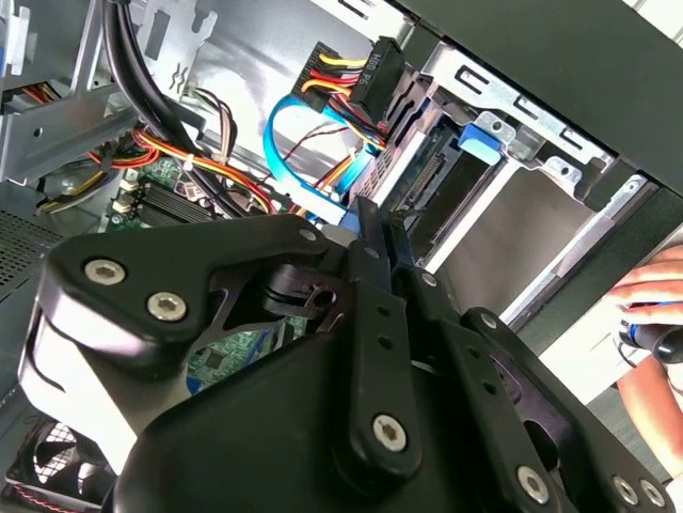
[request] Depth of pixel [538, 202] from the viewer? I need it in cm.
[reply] Approx. 24.5 centimeters.
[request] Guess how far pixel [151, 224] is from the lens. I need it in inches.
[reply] Approx. 13.5 inches.
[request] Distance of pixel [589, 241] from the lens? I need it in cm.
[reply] Approx. 17.7 centimeters.
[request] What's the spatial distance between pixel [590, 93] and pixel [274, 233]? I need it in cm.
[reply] Approx. 12.0 centimeters.
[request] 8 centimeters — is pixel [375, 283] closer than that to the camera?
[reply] No.
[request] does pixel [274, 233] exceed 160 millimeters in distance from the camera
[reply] No.
